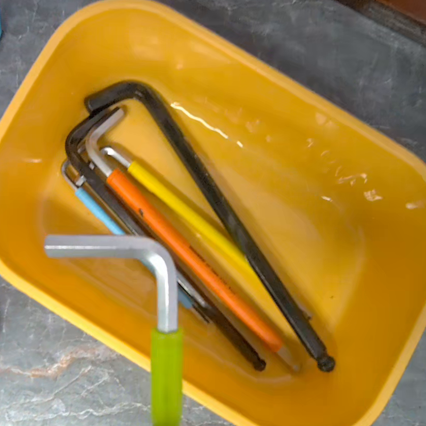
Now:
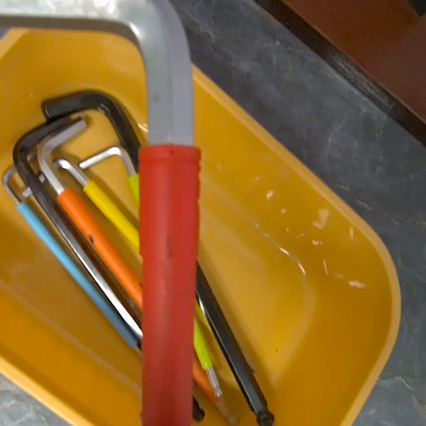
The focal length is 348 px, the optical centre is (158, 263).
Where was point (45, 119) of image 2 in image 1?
[88, 113]
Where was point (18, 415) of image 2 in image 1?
[95, 379]
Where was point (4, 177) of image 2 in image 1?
[62, 168]
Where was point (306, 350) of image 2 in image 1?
[362, 292]
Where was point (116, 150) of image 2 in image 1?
[153, 130]
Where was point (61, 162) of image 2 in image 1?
[106, 150]
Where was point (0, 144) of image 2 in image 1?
[53, 140]
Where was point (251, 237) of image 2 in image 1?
[292, 190]
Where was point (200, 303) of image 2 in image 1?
[248, 258]
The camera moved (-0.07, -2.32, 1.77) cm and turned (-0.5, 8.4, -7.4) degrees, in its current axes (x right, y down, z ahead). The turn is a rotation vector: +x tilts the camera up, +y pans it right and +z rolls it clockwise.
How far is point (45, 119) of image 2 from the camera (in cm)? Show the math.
Same point in image 1: (88, 113)
Lens distortion: small, but non-square pixels can throw off triangulation
Depth by eye ≈ 22.2 cm
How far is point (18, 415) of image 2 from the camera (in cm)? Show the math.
Same point in image 1: (95, 379)
Lens distortion: small, but non-square pixels can throw off triangulation
Depth by eye ≈ 21.7 cm
